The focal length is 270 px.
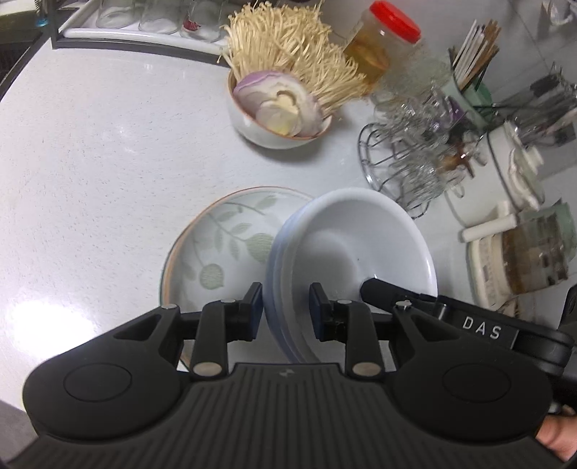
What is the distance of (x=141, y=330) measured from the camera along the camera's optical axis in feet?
0.256

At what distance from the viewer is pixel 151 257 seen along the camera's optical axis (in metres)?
0.217

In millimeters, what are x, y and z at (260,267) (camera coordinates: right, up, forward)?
(-24, -36, 238)

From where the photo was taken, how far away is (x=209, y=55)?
297 millimetres

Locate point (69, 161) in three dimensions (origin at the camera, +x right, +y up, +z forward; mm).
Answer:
(-216, 65, 196)

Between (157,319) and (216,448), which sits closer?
(216,448)

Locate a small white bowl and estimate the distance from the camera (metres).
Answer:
(273, 136), 0.240 metres

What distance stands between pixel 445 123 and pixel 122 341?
398mm

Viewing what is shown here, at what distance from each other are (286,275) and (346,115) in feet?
1.138

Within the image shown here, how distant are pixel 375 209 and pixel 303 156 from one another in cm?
18.3

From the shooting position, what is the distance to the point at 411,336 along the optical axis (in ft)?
0.240

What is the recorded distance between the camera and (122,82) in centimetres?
24.1

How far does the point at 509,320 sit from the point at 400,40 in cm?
40.0

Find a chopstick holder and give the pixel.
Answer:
(472, 86)

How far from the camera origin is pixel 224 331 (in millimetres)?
81

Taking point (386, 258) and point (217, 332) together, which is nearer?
point (217, 332)

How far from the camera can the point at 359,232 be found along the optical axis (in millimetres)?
182

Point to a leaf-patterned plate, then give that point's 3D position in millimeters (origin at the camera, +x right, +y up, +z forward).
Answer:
[223,238], at (-54, -9, 221)

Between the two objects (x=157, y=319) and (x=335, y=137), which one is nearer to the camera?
(x=157, y=319)

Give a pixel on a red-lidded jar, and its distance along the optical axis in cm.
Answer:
[378, 47], 33.0 cm

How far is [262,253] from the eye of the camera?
24.1 centimetres
